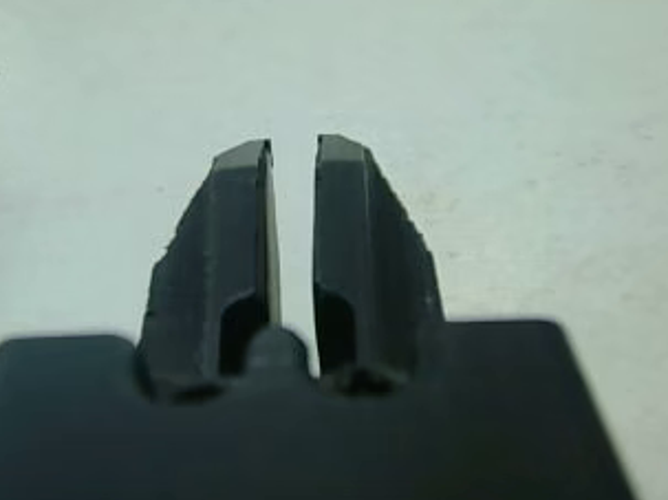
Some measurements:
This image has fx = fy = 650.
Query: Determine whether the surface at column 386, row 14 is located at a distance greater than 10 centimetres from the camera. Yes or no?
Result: yes
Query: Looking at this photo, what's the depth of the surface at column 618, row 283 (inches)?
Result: The surface at column 618, row 283 sits about 5.1 inches away.
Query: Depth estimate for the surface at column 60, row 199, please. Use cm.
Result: 17.8 centimetres, roughly.
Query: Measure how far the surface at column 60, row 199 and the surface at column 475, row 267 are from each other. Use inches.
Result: I get 4.5 inches.
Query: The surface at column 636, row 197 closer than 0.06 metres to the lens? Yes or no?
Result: no
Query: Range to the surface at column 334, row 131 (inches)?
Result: It's 7.0 inches away.
